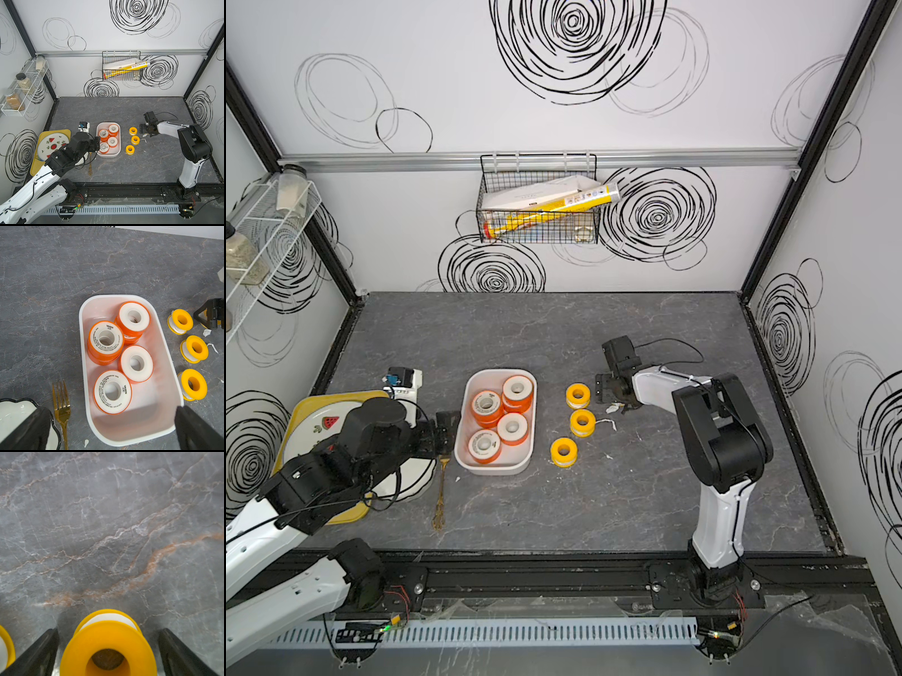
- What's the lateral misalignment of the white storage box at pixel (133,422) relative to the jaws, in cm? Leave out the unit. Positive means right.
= 4.1
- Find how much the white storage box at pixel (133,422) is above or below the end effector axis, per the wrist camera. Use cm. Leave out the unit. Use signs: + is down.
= 19.6
